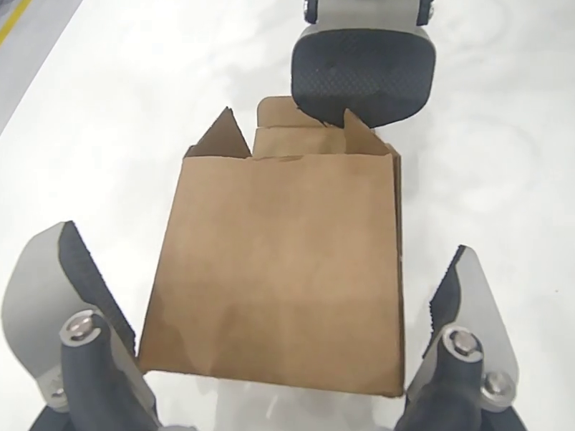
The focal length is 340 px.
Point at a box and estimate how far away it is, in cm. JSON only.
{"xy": [280, 280], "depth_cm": 10.0}
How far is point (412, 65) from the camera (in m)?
0.136
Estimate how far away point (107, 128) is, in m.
0.268
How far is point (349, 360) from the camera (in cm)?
9.2
